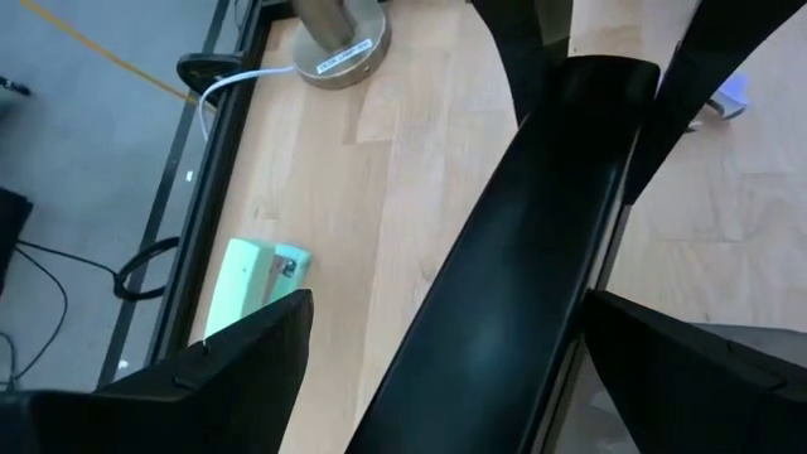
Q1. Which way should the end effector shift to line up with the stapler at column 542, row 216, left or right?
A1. right

